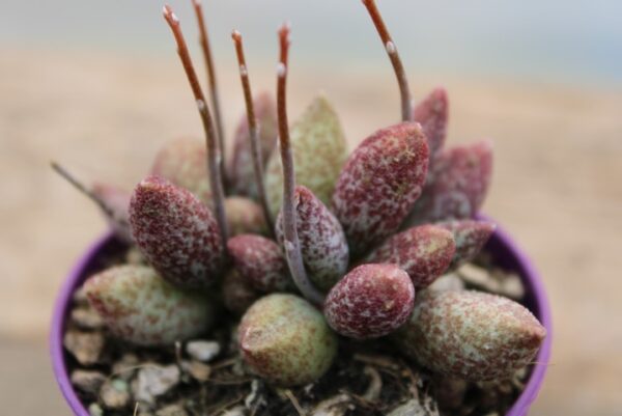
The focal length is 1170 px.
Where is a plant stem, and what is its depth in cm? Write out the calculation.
Pixel: (289, 182)
Edges: (281, 26), (306, 298)
Apparent size = √((306 − 281)² + (298 − 26)²) = 273 px
Actual size ≈ 4.0 cm
Depth = focal length × actual size / apparent size = 1170 × 4.0 / 273 = 17.1 cm
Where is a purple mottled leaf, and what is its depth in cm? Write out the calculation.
Pixel: (380, 184)
Edges: (350, 252), (413, 122)
Apparent size = √((413 − 350)² + (252 − 122)²) = 144 px
Actual size ≈ 2.2 cm
Depth = focal length × actual size / apparent size = 1170 × 2.2 / 144 = 17.9 cm
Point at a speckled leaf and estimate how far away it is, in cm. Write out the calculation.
Pixel: (471, 334)
Edges: (400, 329), (542, 339)
Apparent size = √((542 − 400)² + (339 − 329)²) = 142 px
Actual size ≈ 2.1 cm
Depth = focal length × actual size / apparent size = 1170 × 2.1 / 142 = 17.3 cm
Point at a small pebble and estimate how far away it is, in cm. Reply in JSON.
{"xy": [154, 382], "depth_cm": 19.3}
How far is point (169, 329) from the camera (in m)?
0.192
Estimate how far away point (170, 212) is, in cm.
17.7
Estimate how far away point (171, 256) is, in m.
0.183
